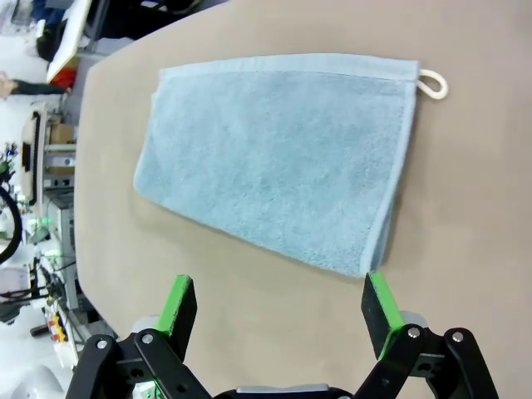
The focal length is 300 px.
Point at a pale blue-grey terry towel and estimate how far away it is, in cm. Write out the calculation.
Pixel: (276, 150)
Edge pixels: (253, 243), (293, 55)
Span in pixels = √((293 − 253)² + (243 − 55)²) = 192 px
Actual span ≈ 18.4 cm
Distance = focal length × actual span ÷ span in pixels = 300 × 18.4 ÷ 192 = 28.8 cm
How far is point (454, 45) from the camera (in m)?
0.17
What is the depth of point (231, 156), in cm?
31.1
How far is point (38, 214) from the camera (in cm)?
120.2
